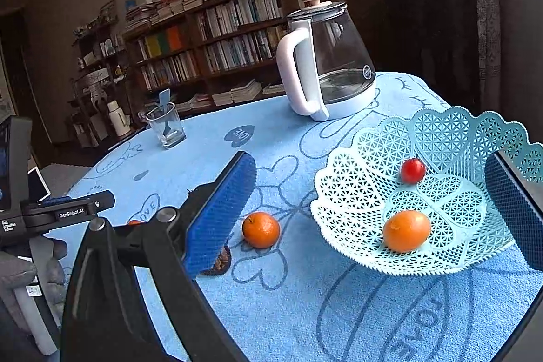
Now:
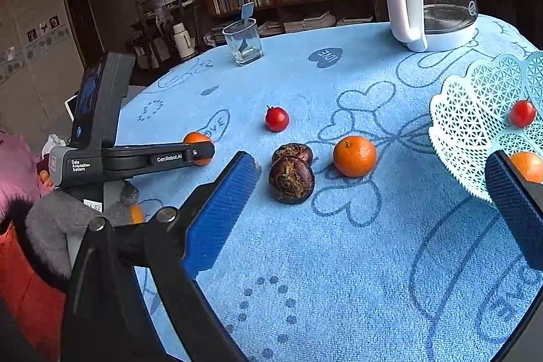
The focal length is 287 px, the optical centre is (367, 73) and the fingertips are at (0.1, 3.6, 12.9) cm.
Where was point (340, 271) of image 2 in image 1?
[259, 328]
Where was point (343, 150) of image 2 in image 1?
[248, 226]
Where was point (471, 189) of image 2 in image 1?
[353, 255]
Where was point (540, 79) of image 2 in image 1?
[429, 135]
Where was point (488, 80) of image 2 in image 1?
[376, 145]
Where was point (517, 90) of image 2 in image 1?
[407, 149]
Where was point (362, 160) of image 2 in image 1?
[265, 233]
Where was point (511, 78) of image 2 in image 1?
[399, 139]
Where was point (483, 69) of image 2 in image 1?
[369, 136]
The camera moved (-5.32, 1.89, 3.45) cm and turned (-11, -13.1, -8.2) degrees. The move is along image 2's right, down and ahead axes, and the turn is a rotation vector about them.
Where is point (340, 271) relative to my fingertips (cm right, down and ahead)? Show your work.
In image 1: (259, 328)
Lens distortion: too large to triangulate
Depth: about 16.5 cm
Right of the camera: about -1.9 cm
Down from the camera: about 13.9 cm
From the fingertips = (right, down, depth) - fingertips = (-1.9, 13.9, 16.5) - (0.1, 3.6, 12.9) = (-2.0, 10.3, 3.6) cm
Between the fingers? no
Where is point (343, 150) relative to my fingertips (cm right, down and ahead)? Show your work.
In image 1: (248, 226)
Lens distortion: too large to triangulate
Depth: about 24.4 cm
Right of the camera: about -2.1 cm
Down from the camera: about 6.7 cm
From the fingertips = (right, down, depth) - fingertips = (-2.1, 6.7, 24.4) - (0.1, 3.6, 12.9) = (-2.2, 3.1, 11.5) cm
Between the fingers? no
